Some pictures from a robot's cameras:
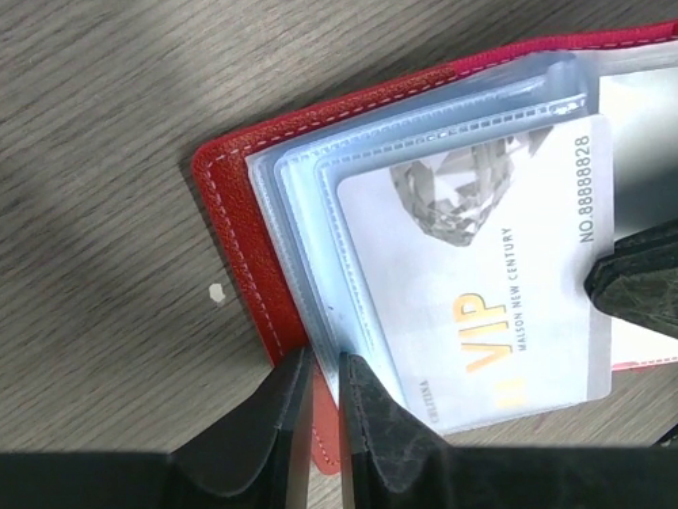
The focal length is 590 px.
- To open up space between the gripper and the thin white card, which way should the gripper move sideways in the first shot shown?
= left
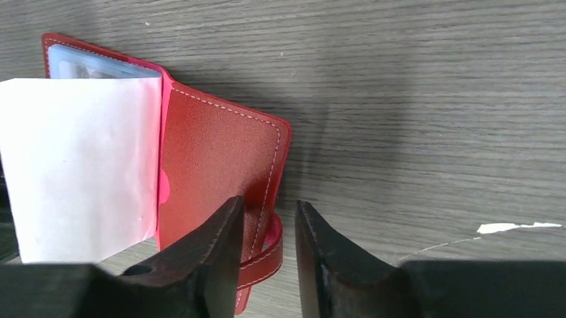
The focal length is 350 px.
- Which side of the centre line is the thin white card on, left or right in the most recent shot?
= left
